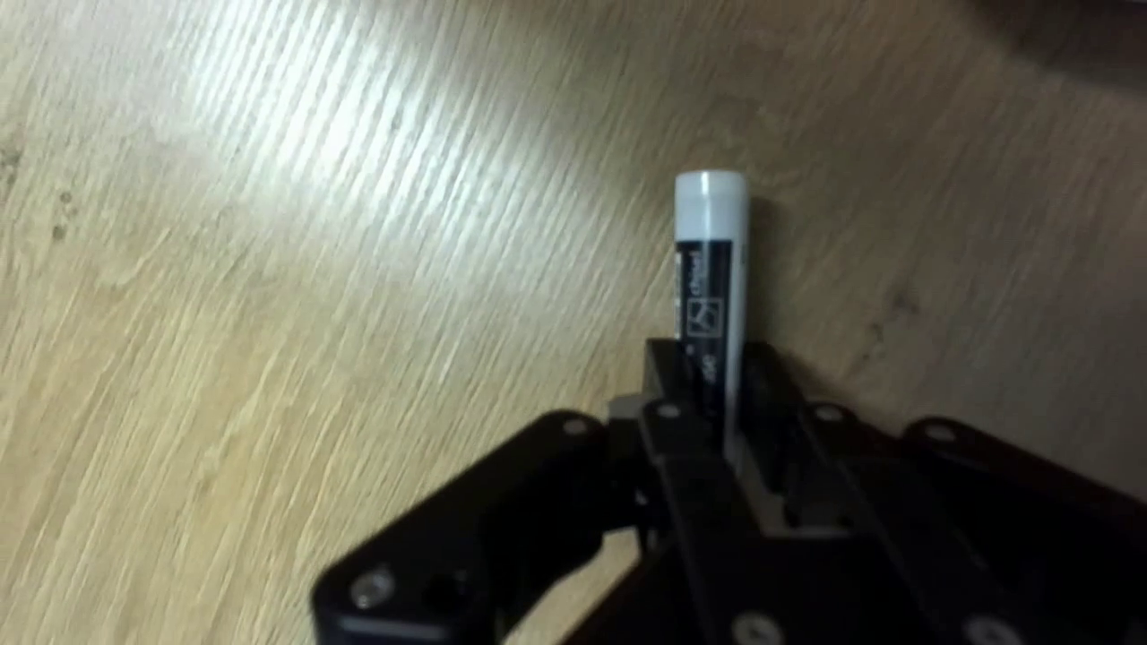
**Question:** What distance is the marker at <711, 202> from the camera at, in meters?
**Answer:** 0.16 m

